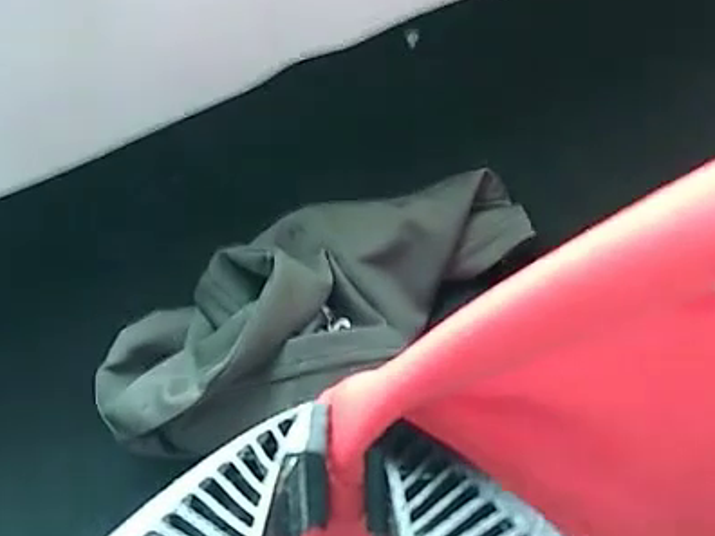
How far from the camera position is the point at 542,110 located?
0.575m

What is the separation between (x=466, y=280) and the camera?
481mm

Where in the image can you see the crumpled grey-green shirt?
[307, 309]

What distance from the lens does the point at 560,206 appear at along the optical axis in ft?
1.713

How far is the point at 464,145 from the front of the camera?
0.592m

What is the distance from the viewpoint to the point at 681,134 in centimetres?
50.7
